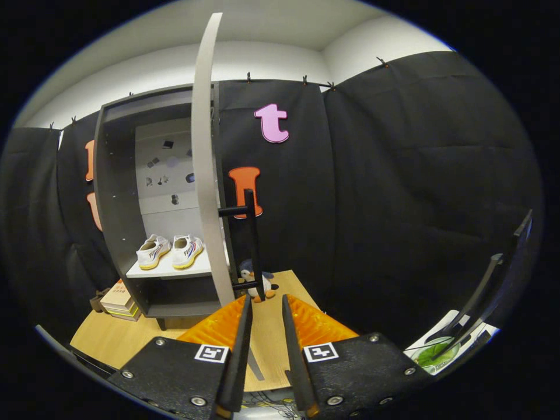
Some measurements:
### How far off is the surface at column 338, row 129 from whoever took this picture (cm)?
109.8 centimeters

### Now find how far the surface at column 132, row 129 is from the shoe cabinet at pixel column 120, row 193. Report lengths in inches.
13.7 inches

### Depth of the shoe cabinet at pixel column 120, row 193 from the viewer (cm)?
47.9 centimeters

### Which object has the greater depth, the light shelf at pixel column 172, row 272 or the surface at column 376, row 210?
the surface at column 376, row 210

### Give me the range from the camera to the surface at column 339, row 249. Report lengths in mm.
1231 millimeters

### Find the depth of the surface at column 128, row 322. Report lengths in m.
0.469 meters

